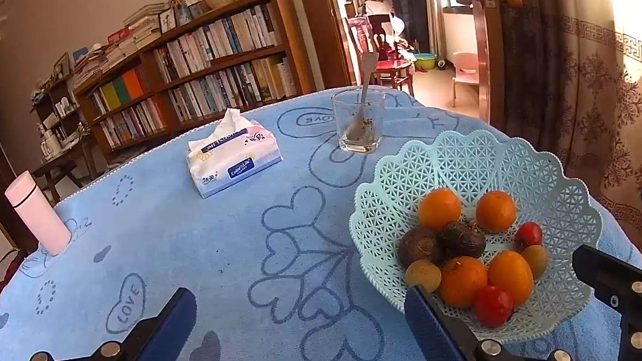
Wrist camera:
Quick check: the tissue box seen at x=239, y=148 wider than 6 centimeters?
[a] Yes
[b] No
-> [a]
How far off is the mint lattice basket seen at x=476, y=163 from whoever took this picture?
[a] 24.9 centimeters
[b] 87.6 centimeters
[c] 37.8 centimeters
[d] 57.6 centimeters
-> [a]
